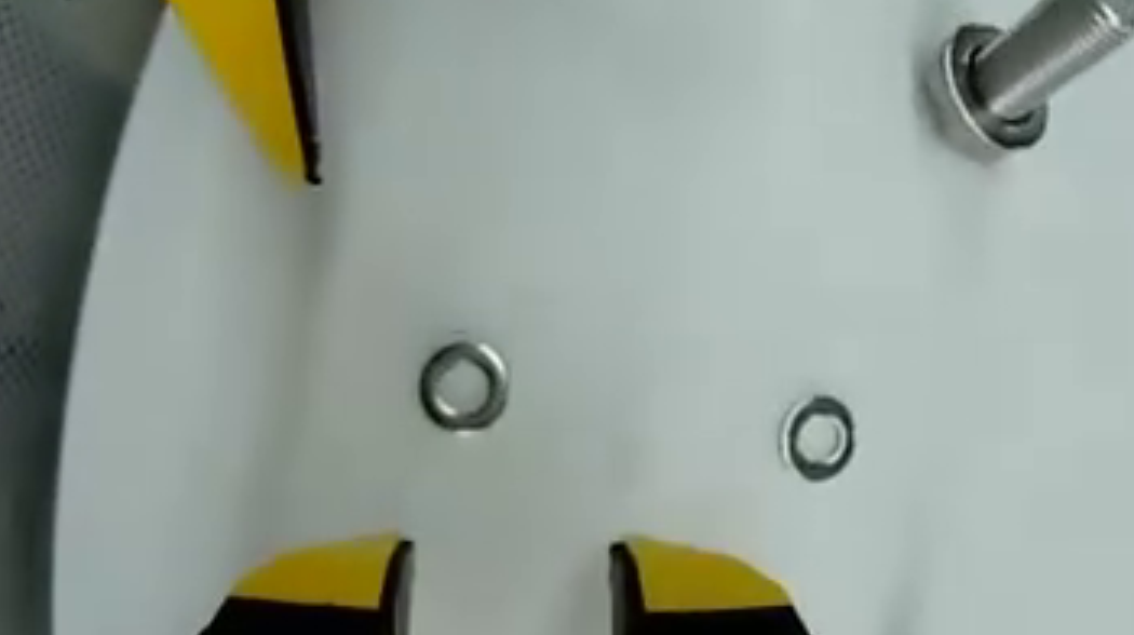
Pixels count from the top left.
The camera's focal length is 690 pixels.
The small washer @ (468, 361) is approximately 1.9 centimetres in width.
